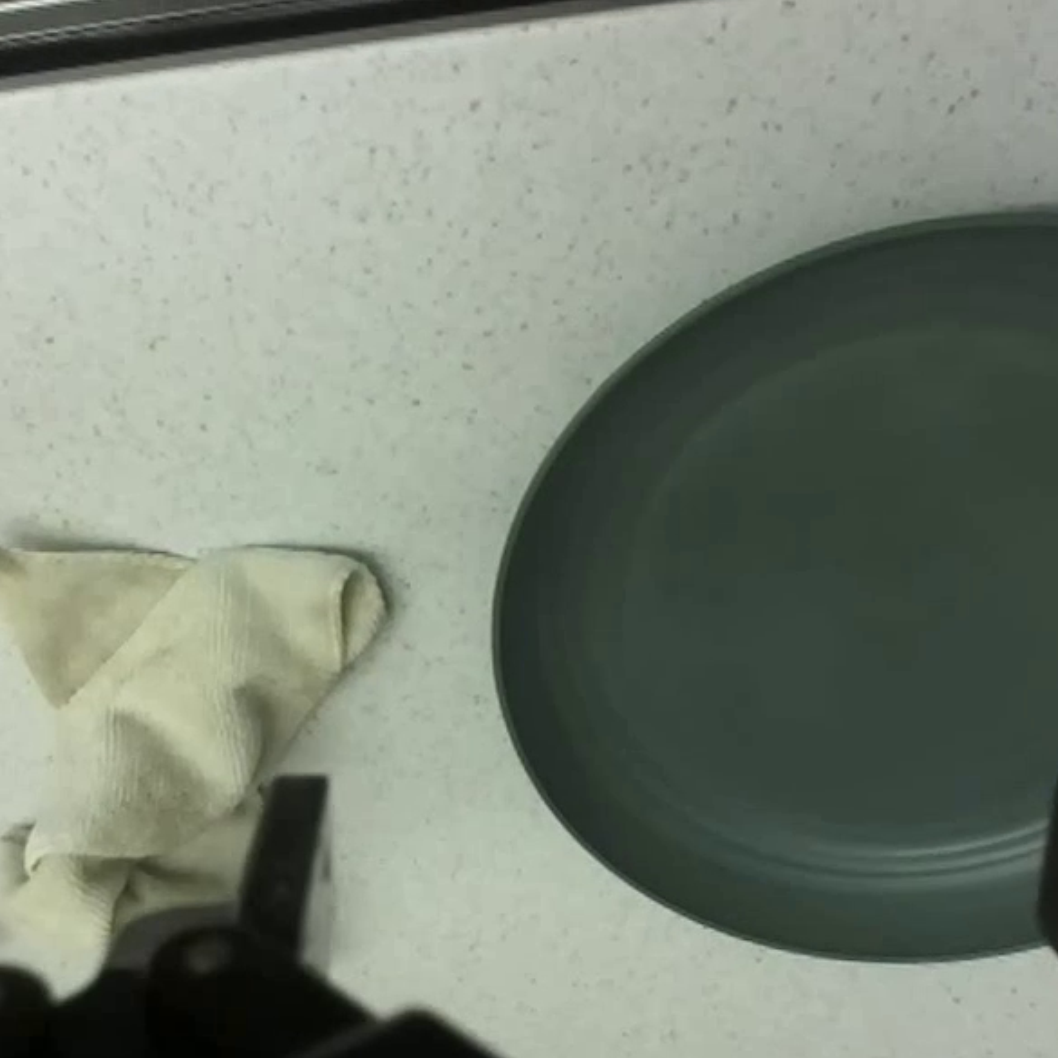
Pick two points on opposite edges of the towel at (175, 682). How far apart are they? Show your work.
Physical span ≈ 11.8 cm
Opposite edges: (169, 906), (180, 554)
Span in the image = sqrt((180 - 169)^2 + (906 - 554)^2) = 352 px
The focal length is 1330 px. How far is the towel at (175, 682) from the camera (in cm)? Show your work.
Distance = focal length * physical span / span in the image = 1330 * 11.8 / 352 = 44.6 cm
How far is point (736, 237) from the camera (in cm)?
35.9
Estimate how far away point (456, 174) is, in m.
0.359
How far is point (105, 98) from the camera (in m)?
0.360
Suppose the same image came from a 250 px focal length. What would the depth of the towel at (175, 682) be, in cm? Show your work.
Distance = focal length * physical span / span in the image = 250 * 11.8 / 352 = 8.4 cm
